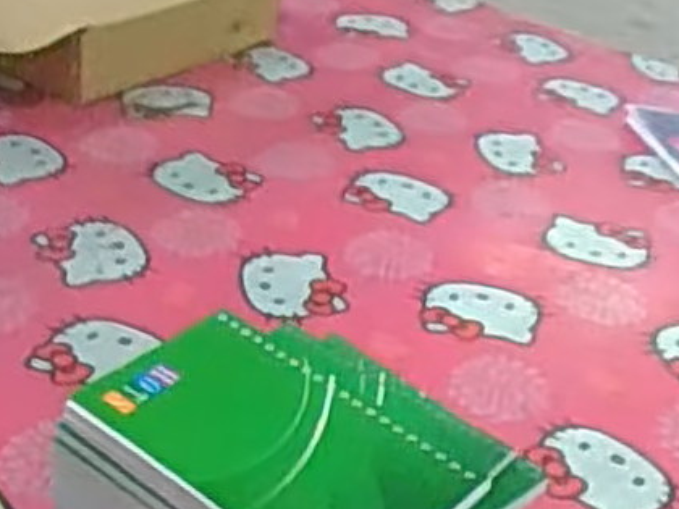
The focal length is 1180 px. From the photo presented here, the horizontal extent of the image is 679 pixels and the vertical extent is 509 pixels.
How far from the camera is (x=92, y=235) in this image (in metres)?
0.838

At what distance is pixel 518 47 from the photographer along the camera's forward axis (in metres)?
1.274

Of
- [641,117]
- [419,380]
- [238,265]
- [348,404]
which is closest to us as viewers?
[348,404]

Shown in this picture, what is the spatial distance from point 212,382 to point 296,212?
473 mm

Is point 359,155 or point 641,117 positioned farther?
point 641,117

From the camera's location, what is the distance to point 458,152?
3.401ft

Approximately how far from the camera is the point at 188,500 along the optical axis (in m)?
0.387

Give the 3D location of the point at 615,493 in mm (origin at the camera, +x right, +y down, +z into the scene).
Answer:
(155, 135, 671)

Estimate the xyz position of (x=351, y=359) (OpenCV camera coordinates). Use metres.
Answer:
(0.006, 0.049, 0.550)

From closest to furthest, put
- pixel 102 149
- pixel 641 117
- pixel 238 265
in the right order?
pixel 238 265 → pixel 102 149 → pixel 641 117

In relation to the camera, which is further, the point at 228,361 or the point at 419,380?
the point at 419,380

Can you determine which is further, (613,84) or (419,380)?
(613,84)

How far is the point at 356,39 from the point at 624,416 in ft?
2.000

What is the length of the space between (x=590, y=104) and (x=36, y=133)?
0.526m

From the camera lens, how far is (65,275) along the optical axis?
0.791 meters

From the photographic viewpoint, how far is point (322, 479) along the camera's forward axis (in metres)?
0.402

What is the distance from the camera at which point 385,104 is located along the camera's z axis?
110.9 cm

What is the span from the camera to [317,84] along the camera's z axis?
1128mm

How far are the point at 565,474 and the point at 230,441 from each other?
0.322 meters

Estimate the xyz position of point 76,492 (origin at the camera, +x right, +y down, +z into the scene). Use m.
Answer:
(-0.100, 0.090, 0.442)

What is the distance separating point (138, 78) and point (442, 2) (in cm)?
45.6

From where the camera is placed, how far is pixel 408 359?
76.4 cm

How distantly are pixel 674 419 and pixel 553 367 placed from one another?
0.081 metres
